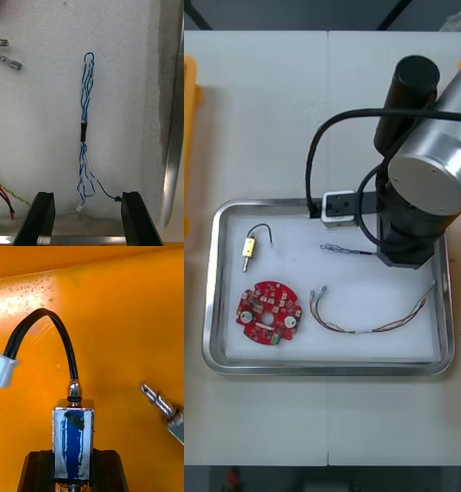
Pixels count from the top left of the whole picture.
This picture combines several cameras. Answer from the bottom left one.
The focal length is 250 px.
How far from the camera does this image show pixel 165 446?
0.149 meters

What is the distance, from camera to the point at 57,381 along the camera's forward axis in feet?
0.457

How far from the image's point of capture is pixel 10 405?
14.1cm

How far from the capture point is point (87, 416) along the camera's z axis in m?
0.100

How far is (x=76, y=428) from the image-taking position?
100mm

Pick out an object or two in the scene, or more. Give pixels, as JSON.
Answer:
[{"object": "white plug", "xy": [3, 371]}]

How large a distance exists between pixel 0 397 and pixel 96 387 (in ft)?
0.174

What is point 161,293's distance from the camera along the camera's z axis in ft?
0.437

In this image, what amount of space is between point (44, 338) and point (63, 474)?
0.219 feet

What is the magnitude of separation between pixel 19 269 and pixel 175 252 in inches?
3.20

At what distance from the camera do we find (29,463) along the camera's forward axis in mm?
99

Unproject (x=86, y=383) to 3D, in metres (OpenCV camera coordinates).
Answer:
(-0.003, 0.008, 0.140)

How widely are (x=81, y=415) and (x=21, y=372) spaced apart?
5.3 centimetres

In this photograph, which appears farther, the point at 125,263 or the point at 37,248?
the point at 125,263

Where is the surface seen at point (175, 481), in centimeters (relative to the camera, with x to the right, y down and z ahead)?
(4.6, 6.3, 15.4)

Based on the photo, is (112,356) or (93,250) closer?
(93,250)

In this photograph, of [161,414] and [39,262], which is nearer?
[39,262]

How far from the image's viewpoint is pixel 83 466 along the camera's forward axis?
10.2 cm
